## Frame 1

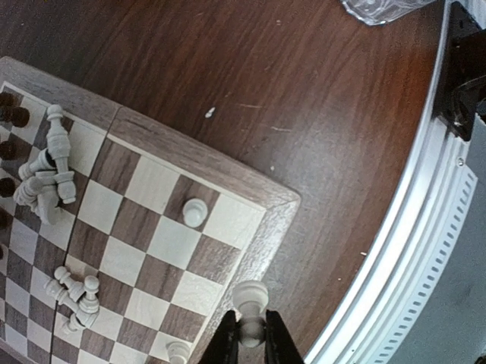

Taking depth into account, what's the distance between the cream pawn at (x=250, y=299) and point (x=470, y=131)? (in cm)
29.8cm.

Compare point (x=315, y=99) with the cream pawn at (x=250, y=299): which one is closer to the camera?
The cream pawn at (x=250, y=299).

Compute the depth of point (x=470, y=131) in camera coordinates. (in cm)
21.3cm.

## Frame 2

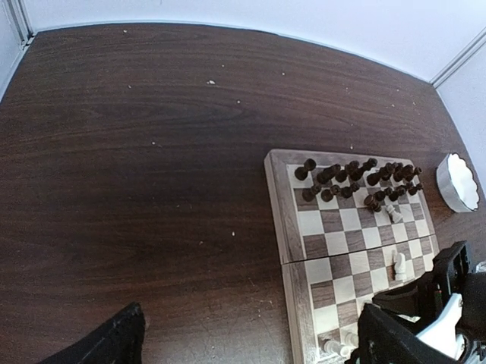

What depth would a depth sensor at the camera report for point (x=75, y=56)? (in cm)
32.9cm.

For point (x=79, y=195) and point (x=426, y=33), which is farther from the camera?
Point (x=426, y=33).

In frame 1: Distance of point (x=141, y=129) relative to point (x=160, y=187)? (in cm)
4.1cm.

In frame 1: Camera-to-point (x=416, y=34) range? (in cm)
20.7cm.

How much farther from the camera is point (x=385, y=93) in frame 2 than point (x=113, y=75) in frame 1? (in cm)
34.7cm.

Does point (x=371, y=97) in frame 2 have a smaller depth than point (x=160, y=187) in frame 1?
No.

